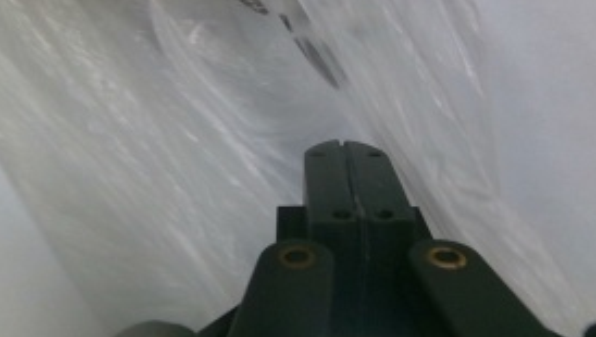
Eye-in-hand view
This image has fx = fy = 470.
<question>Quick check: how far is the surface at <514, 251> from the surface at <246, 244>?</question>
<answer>About 8.6 cm.</answer>
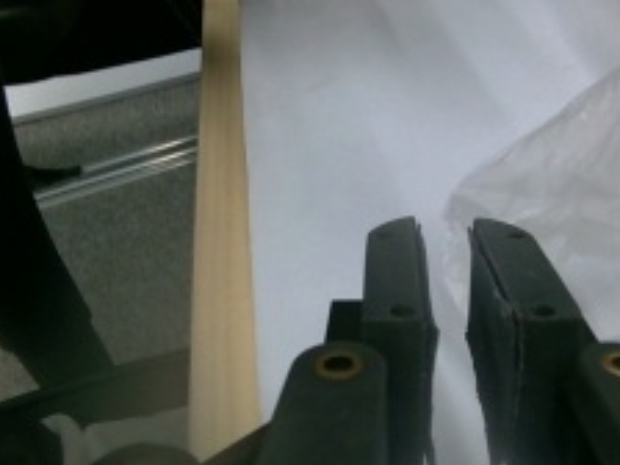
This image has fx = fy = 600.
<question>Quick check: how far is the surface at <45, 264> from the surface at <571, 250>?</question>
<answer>About 33.7 cm.</answer>
